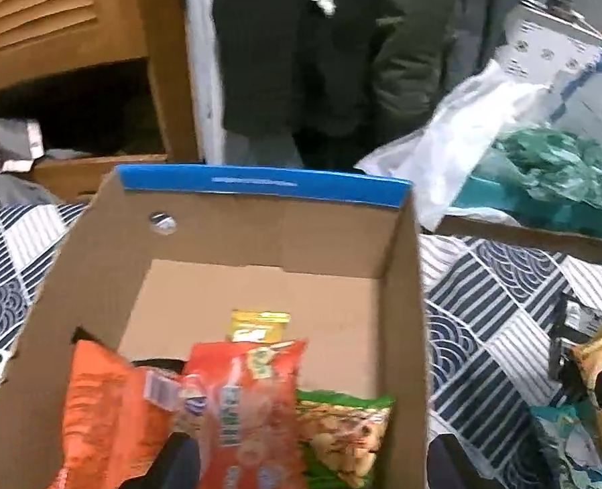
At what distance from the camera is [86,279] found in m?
0.27

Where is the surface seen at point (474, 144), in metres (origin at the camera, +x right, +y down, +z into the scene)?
(0.216, -0.136, 0.481)

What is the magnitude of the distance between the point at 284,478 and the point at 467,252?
0.890 feet

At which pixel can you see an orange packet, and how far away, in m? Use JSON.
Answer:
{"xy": [98, 416], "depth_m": 0.200}

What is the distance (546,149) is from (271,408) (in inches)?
17.14

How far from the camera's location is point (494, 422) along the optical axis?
258 mm

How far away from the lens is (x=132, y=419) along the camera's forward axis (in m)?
0.21

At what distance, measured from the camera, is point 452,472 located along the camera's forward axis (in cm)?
8.5

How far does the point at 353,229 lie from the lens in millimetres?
318

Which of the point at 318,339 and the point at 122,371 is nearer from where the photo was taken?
the point at 122,371

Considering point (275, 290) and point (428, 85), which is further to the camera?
point (428, 85)

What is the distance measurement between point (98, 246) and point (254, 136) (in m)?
0.32

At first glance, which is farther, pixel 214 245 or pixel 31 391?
pixel 214 245

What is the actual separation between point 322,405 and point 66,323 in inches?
7.05

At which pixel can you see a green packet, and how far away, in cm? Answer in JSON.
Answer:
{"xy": [339, 457], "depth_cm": 21.6}

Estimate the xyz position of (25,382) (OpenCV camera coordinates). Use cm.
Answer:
(-16.5, 7.2, 19.3)

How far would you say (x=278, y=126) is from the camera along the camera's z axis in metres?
0.55

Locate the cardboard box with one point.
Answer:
[379,309]

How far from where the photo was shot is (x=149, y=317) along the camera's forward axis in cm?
33.5

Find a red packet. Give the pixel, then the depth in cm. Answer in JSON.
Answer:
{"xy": [246, 450], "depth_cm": 20.0}

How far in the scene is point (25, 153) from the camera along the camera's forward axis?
0.75m
